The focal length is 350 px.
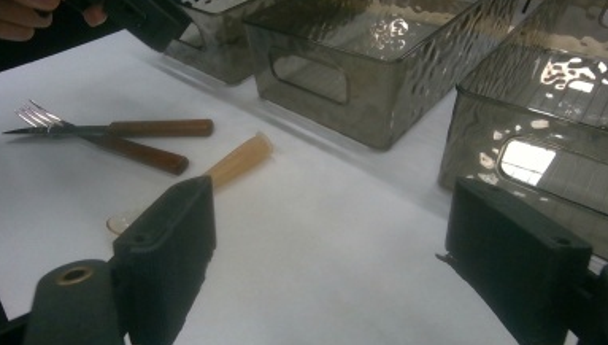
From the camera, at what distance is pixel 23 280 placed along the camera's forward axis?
213 millimetres

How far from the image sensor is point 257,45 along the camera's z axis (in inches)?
11.78

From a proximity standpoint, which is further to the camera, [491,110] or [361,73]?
[361,73]

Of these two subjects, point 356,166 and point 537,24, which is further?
point 537,24

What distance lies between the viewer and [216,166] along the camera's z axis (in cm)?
25.9

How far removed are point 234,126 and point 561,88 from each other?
303 millimetres

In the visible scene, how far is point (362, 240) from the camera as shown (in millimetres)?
216

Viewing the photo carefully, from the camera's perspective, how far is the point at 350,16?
16.14 inches

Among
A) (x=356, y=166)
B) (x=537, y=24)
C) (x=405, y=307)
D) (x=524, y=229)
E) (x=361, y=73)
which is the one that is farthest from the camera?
(x=537, y=24)

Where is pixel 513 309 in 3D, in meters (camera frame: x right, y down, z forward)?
(0.047, 0.030, 0.077)

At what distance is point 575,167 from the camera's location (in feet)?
0.568

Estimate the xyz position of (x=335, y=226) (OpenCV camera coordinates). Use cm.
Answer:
(2.1, 3.5, 22.5)

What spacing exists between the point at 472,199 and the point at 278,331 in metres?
0.131

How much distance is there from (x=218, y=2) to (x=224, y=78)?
0.554ft

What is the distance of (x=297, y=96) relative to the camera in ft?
0.992

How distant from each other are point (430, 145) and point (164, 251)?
0.814 feet

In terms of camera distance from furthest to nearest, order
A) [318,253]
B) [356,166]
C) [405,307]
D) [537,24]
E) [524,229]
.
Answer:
[537,24]
[356,166]
[318,253]
[405,307]
[524,229]

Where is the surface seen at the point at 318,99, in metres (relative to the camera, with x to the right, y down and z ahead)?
(0.012, -0.060, 0.283)

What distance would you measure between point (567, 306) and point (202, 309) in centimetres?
17.1

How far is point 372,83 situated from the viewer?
237mm

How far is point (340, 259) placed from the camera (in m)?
0.207

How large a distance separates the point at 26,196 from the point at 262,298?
0.217m
